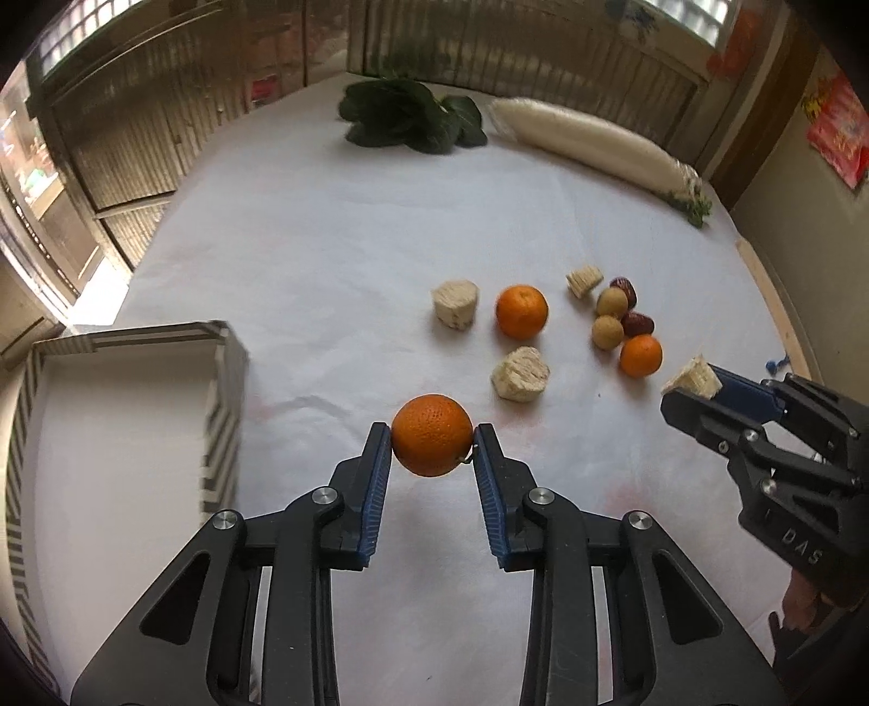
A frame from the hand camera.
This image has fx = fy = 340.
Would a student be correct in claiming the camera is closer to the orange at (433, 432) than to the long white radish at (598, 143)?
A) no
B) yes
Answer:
B
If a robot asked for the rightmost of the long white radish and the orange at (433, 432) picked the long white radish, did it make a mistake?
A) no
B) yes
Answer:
A
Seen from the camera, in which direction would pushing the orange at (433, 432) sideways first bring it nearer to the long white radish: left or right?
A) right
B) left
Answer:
A
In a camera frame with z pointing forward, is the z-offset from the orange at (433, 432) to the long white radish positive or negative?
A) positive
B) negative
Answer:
A
